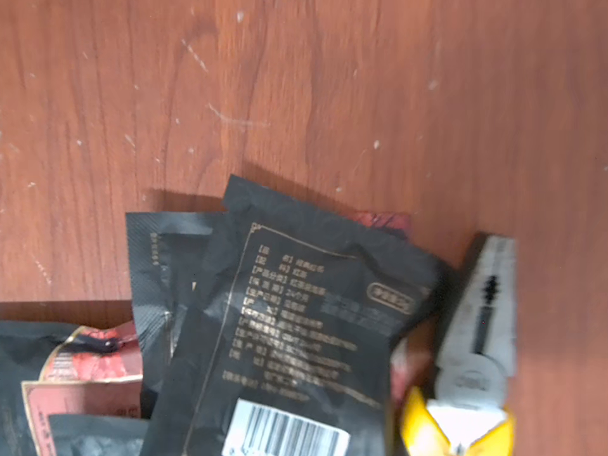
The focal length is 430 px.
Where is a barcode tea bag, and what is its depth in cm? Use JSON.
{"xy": [315, 289], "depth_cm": 12.8}
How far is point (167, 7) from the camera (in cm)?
13.1
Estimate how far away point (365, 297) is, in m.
0.129
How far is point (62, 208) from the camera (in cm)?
14.2
